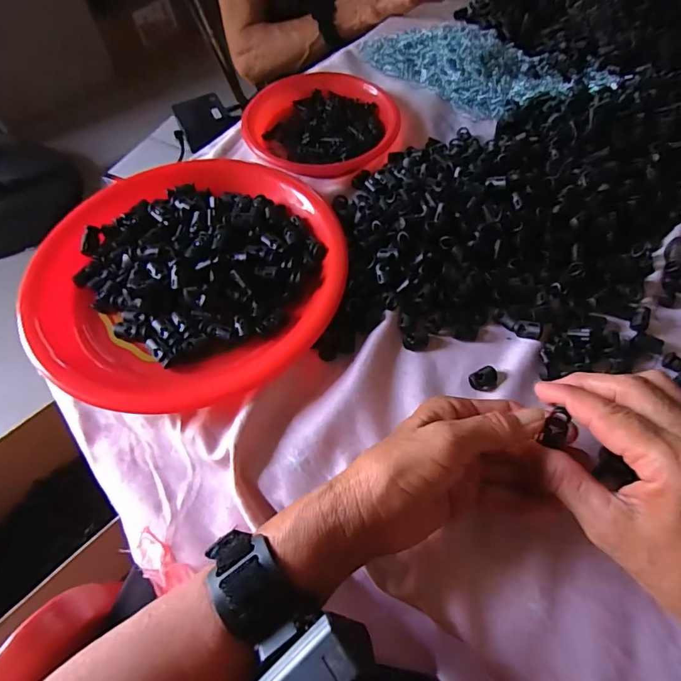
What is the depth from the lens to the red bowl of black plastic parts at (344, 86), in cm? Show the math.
Edge pixels: (241, 126), (400, 126)
Real size across the view ≈ 17.5 cm
Apparent size = 400 - 241 = 159 px
Focal length ≈ 440 px
Depth = focal length × real size / apparent size = 440 × 17.5 / 159 = 48.4 cm
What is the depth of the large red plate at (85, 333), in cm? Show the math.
Edge pixels: (18, 288), (345, 286)
Real size across the view ≈ 28.5 cm
Apparent size = √((345 - 18)² + (288 - 286)²) = 327 px
Depth = focal length × real size / apparent size = 440 × 28.5 / 327 = 38.3 cm
